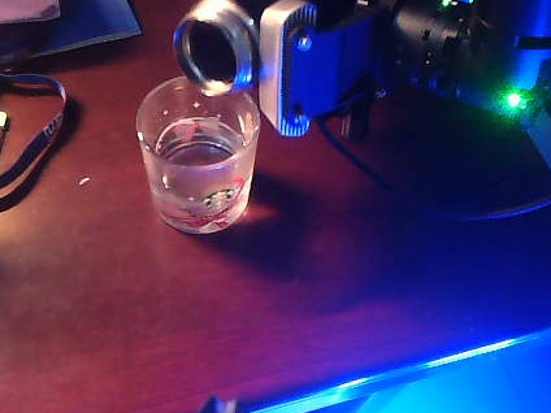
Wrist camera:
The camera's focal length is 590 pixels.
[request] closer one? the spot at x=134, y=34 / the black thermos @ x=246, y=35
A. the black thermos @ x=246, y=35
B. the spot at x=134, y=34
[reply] A.
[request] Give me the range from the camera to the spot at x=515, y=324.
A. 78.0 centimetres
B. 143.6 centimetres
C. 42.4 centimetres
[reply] C.
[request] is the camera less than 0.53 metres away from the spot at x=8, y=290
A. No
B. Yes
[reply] B.
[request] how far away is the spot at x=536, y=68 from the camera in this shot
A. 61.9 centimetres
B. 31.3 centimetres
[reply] B.
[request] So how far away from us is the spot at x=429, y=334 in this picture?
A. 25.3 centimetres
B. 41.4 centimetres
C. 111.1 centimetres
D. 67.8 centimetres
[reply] B.
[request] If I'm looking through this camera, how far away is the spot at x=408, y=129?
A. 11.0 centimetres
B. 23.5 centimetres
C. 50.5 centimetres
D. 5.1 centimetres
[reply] C.
